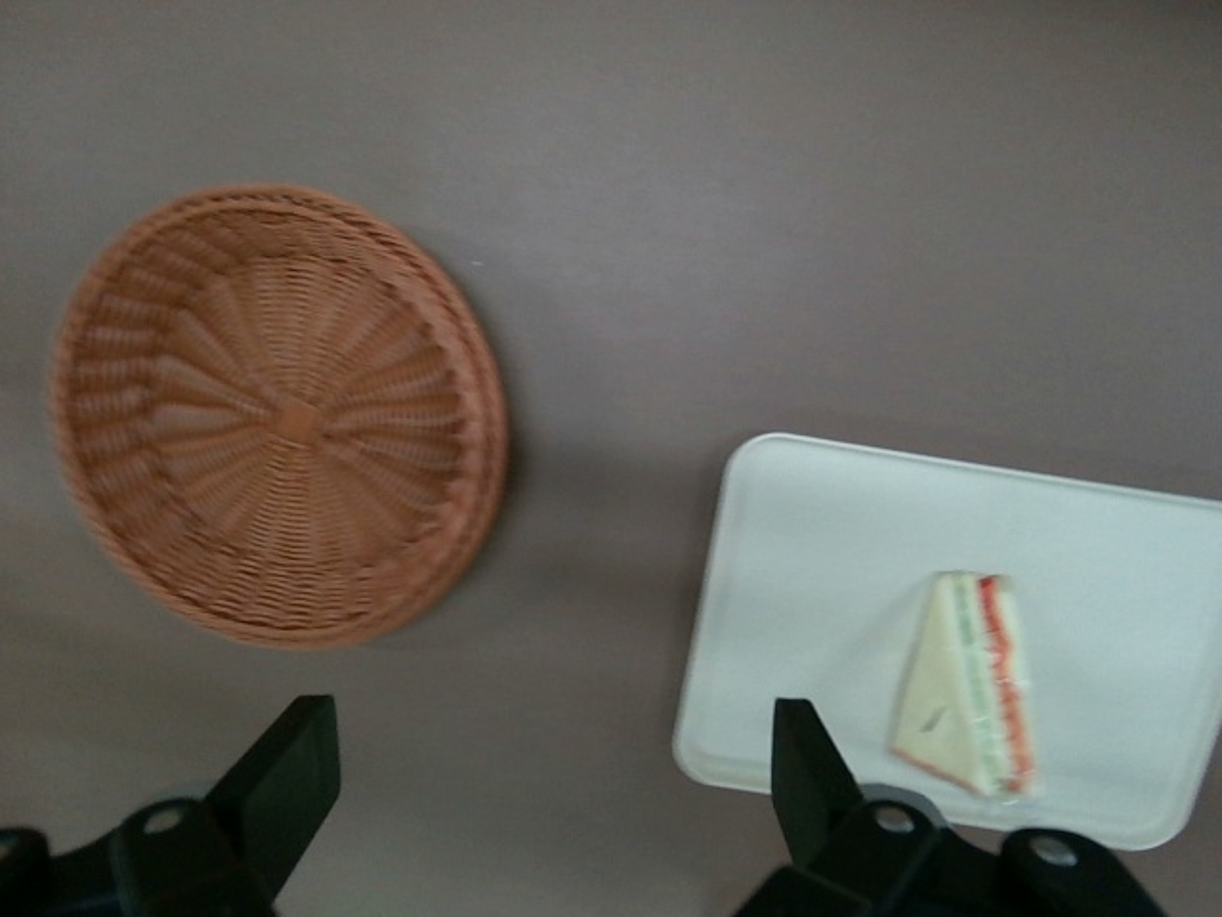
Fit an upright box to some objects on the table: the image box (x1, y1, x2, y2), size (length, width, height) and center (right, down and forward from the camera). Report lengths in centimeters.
- brown wicker basket: [52, 185, 508, 648]; [28.2, 28.1, 6.0]; [-20.8, -2.3, 48.7] cm

